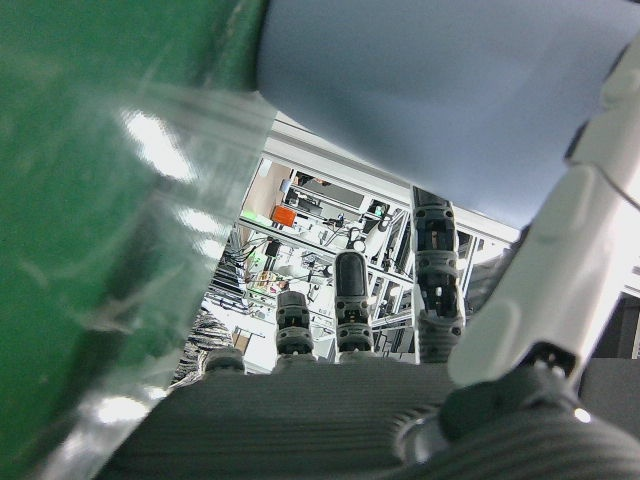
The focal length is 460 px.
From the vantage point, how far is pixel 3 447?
6.9 centimetres

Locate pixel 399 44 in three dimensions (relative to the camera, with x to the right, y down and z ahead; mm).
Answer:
(20, -51, 119)

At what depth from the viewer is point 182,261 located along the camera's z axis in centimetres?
14.4

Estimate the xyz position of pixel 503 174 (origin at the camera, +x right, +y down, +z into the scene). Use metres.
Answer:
(0.050, -0.019, 0.127)

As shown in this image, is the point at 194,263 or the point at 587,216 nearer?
the point at 587,216

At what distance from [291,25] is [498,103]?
61 mm

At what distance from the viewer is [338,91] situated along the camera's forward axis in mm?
134

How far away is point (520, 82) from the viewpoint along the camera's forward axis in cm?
11.4

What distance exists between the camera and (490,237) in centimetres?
45.8

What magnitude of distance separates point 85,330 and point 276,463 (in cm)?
4.2

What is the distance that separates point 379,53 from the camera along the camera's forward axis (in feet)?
0.400

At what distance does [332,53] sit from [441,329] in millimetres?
122

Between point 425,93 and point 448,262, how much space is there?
3.81 inches

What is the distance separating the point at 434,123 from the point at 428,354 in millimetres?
105

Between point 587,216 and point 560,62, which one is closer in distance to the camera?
point 587,216

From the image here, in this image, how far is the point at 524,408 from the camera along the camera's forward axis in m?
0.062

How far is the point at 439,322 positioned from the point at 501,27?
123 mm

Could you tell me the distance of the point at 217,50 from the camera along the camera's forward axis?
99 millimetres

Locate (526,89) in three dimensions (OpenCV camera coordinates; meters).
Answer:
(0.050, -0.038, 0.114)

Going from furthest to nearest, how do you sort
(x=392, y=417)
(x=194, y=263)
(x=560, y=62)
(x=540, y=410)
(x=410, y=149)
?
(x=194, y=263) > (x=410, y=149) > (x=560, y=62) > (x=392, y=417) > (x=540, y=410)

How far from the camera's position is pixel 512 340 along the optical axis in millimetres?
66

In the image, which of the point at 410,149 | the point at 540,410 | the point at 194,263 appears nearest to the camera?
the point at 540,410

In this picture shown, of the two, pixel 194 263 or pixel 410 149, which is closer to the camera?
pixel 410 149
